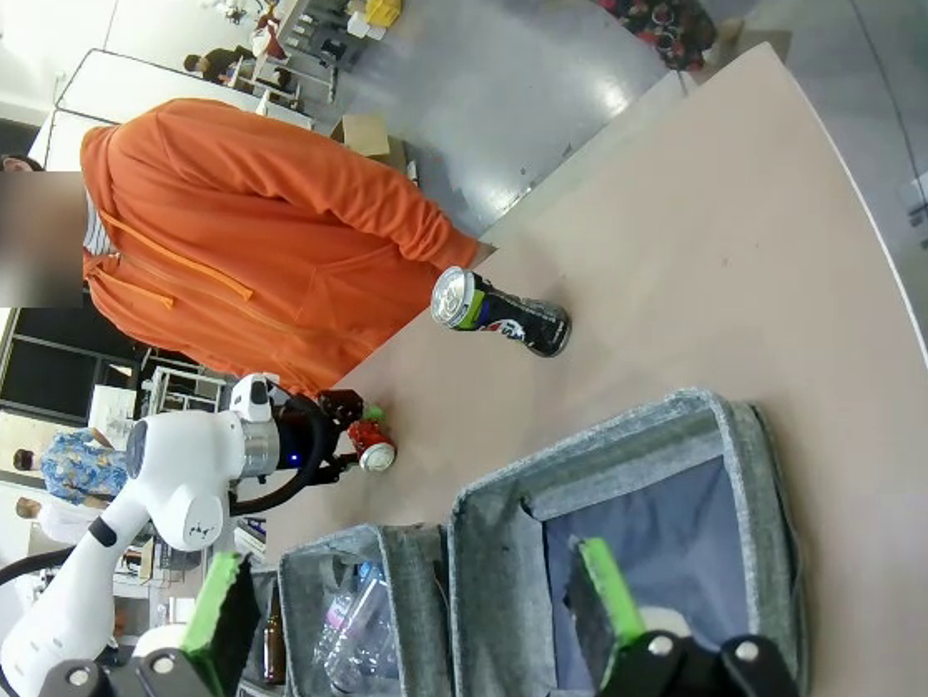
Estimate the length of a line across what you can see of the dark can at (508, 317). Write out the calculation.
Real span ≈ 14.3 cm
Edges: (433, 290), (568, 340)
Span in the image = sqrt((568 - 433)^2 + (340 - 290)^2) = 144 px
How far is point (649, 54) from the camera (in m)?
1.703
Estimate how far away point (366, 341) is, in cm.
103.5
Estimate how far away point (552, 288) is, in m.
0.603
